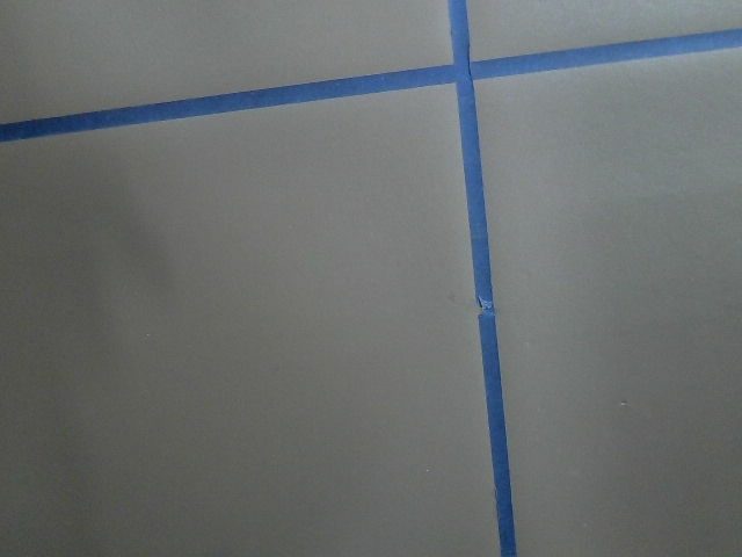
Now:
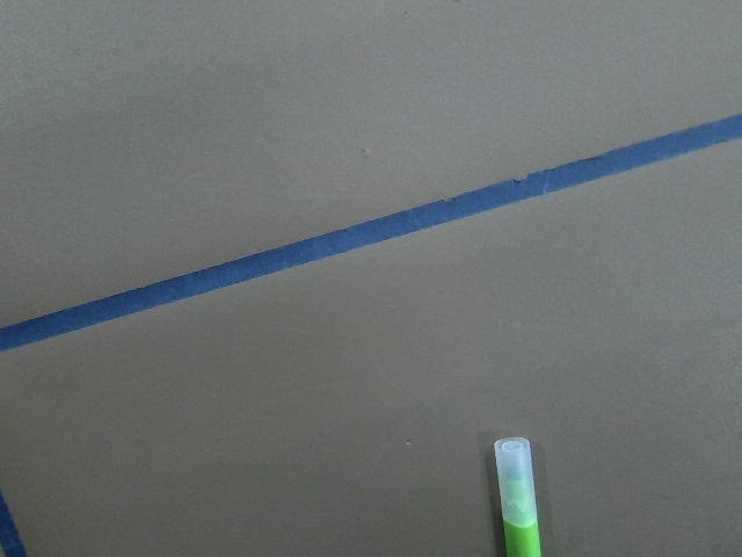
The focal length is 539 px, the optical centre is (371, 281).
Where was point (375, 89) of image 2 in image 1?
out of view
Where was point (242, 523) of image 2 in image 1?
[661, 251]
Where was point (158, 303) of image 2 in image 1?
[643, 60]
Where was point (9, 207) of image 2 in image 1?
out of view
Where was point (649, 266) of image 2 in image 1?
out of view
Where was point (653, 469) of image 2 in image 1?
out of view
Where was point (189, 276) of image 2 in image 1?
[672, 43]
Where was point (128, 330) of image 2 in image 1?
[615, 77]
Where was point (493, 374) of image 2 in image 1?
out of view
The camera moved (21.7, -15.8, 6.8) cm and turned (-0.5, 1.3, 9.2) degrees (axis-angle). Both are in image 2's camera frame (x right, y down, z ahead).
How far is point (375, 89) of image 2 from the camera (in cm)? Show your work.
In image 1: out of view, so can't triangulate
Depth ~ 22.5 cm
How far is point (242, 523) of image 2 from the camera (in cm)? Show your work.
In image 1: (661, 251)
Lens distortion: small
Without the rotation = (661, 251) rotated by (0.5, -1.3, -9.2) degrees = (637, 202)
Parallax in x = 637 - 242 = 395 px
Pixels from centre = 637 - 371 = 266 px
Depth = (focal length * move right - pixels from centre * move ahead) / parallax = (539 * 21.7 - 266 * 6.8) / 395 = (11696.3 - 1808.8) / 395 = 9887.5 / 395 = 25.0 cm
